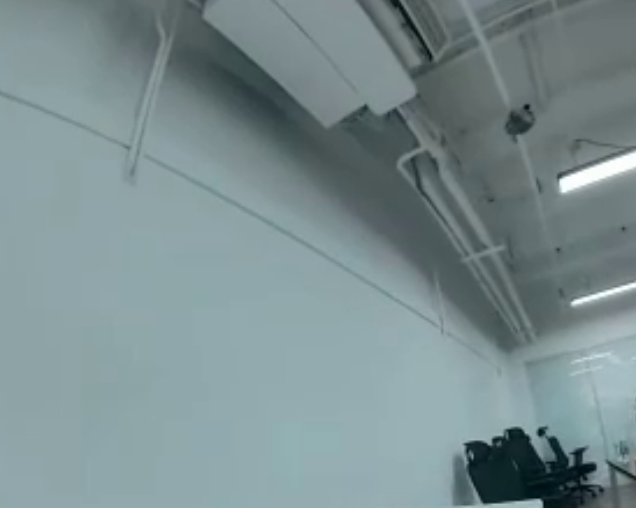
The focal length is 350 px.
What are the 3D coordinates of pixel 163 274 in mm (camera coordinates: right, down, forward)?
(-437, 42, 978)

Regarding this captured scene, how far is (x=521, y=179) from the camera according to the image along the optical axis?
3438mm

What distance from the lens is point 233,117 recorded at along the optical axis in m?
1.644

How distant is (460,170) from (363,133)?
30.20 inches

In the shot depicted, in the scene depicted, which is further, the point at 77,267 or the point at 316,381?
the point at 316,381

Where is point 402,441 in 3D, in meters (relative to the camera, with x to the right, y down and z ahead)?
(0.442, 0.947, 1.585)

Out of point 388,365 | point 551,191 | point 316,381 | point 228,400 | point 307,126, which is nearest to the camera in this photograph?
point 228,400

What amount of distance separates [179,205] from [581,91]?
3059mm

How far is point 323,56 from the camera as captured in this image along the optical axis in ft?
5.298

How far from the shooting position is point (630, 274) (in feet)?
14.182

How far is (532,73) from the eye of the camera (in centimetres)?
235.9

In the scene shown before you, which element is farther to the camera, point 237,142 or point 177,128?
point 237,142

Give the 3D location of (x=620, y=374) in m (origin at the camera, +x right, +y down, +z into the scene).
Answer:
(4.544, 1.449, 3.986)

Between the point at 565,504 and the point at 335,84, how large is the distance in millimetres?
3288

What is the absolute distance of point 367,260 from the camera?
6.936ft

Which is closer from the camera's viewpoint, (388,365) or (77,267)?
(77,267)

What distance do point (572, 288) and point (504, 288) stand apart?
7.689 ft

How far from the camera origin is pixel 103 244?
0.870 m

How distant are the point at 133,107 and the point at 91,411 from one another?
0.981 meters

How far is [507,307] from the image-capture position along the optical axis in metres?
3.891

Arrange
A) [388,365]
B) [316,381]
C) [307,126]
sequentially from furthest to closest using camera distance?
[307,126] → [388,365] → [316,381]

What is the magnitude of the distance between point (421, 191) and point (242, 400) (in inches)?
70.23

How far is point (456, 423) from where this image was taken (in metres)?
2.292
